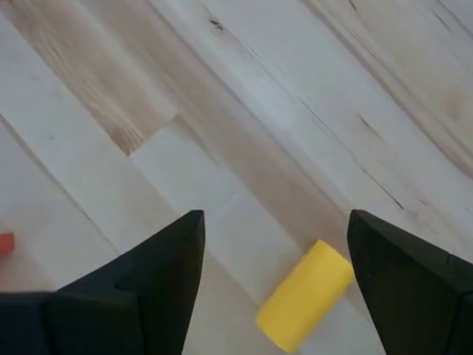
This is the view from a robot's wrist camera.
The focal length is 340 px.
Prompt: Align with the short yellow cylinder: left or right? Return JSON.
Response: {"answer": "right"}

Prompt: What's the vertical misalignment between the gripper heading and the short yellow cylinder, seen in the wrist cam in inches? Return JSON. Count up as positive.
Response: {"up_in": -3.1}

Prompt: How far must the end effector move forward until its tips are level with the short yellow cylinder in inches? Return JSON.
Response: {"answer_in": 2.3}

